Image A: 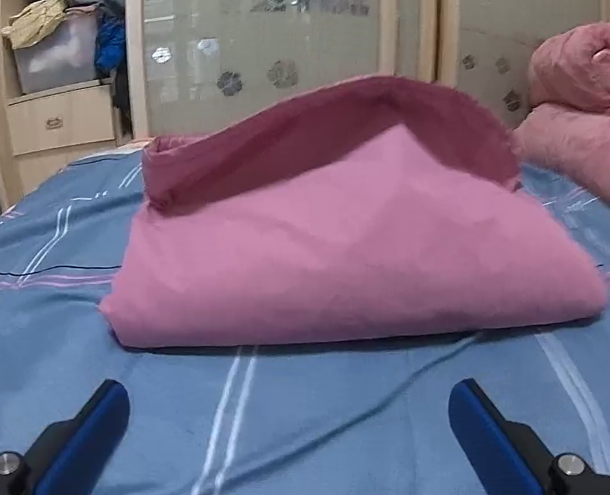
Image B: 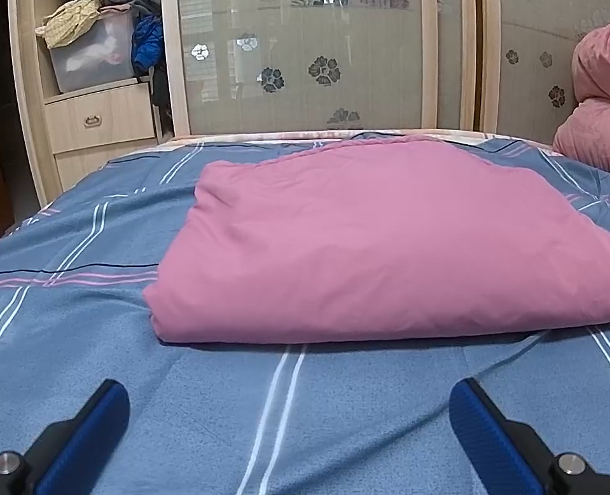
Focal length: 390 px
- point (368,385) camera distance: 26.8cm
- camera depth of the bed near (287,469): 19.9cm
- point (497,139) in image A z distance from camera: 47.1cm
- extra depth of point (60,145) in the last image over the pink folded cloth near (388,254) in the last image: 89.4cm
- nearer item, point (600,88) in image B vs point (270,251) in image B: point (270,251) in image B
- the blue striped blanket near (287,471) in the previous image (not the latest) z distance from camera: 21.5cm
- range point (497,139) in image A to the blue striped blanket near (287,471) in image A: 47.1cm
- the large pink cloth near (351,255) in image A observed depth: 33.1cm
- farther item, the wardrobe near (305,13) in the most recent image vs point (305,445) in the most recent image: the wardrobe near (305,13) in the most recent image
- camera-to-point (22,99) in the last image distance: 102.6cm
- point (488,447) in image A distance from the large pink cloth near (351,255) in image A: 25.3cm
